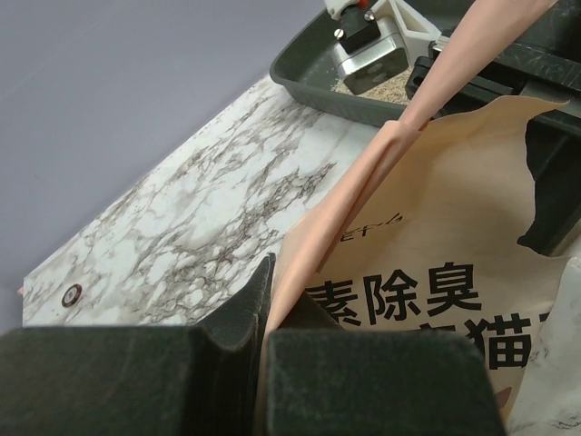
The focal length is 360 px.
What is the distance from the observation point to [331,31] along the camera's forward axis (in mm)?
641

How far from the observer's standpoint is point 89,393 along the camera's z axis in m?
0.030

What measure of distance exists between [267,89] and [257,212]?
11.80 inches

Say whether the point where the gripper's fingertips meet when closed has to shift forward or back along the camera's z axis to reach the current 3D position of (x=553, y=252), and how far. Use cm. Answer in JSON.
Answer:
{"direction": "forward", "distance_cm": 2.6}

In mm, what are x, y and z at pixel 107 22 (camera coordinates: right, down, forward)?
(-292, -315, 554)

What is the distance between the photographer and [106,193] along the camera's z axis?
2.284 ft

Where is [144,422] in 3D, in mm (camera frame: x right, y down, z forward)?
(-12, 17, 29)

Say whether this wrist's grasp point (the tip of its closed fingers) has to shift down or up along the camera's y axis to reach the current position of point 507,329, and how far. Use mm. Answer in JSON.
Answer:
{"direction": "down", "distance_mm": 28}

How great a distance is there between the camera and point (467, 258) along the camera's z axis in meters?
0.147

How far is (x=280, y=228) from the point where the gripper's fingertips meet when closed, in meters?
0.317

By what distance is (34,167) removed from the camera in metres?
0.608

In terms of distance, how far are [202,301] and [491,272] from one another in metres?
0.373

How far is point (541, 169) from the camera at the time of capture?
170 mm

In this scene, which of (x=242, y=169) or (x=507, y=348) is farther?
(x=242, y=169)

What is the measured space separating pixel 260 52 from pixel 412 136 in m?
0.699

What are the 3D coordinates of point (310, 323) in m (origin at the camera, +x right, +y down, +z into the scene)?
(0.004, 0.023, 0.082)

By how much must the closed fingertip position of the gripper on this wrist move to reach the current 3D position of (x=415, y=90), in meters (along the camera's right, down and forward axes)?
(0.070, -0.087, 0.035)

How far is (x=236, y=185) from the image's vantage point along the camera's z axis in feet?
1.824

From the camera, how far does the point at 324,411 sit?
30 millimetres

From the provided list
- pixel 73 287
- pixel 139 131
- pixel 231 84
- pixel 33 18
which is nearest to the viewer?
pixel 33 18

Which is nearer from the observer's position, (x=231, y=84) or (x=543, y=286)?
(x=543, y=286)

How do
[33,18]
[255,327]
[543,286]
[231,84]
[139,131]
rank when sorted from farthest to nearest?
[231,84], [139,131], [33,18], [543,286], [255,327]

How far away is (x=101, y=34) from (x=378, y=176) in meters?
0.636

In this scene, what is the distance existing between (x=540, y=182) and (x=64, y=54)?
25.71 inches

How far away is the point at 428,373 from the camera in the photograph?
0.031 m

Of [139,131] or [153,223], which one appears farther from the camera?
[139,131]

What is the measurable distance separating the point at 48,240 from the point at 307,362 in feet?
2.656
